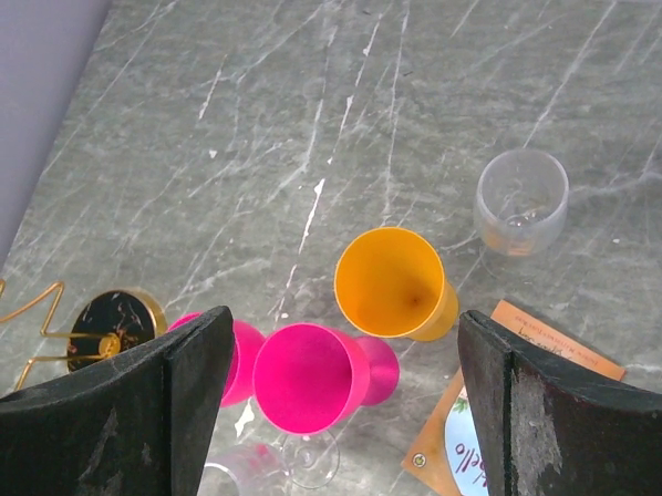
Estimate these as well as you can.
Judging by the photo, is the orange cup at (394,292) left of the gripper fingertips or right of them?
Answer: Right.
If the robot picked up the orange cup at (394,292) and carried it over to the pink cup at (316,373), would it move up or down in the image?
Answer: Down.
Which sideways direction, as seen in the image, moves the gripper away from the pink cup at (316,373)?
Answer: Right.
